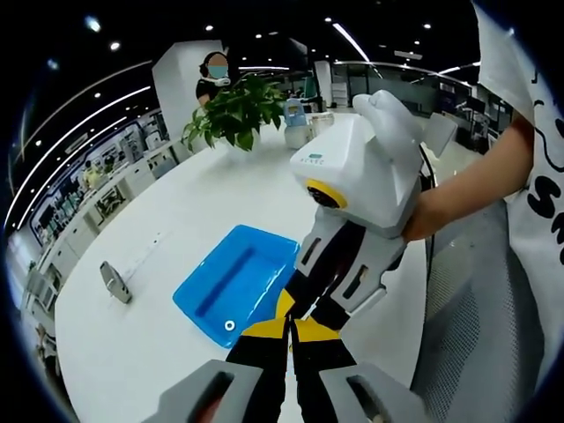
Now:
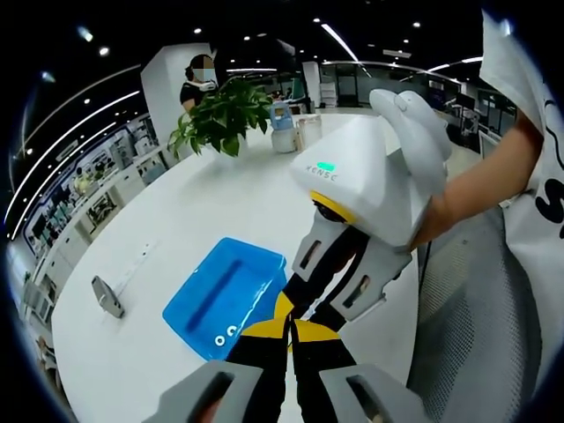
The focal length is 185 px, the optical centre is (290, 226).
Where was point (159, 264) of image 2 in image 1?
[171, 251]
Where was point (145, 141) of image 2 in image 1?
[156, 136]
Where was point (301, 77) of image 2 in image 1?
[313, 76]
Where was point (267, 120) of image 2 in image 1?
[281, 116]
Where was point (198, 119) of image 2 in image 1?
[213, 113]
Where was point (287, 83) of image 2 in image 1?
[299, 82]
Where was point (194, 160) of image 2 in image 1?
[207, 154]
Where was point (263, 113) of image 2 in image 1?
[277, 109]
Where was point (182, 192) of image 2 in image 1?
[195, 184]
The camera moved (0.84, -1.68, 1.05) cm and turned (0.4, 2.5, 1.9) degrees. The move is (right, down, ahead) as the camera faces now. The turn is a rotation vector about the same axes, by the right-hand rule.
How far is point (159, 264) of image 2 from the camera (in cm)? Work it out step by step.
Same point in image 1: (171, 251)
Lens distortion: too large to triangulate
Estimated depth ≈ 34.1 cm
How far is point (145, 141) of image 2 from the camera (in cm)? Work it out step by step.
Same point in image 1: (156, 136)
Lens distortion: too large to triangulate
Estimated depth ≈ 239.2 cm
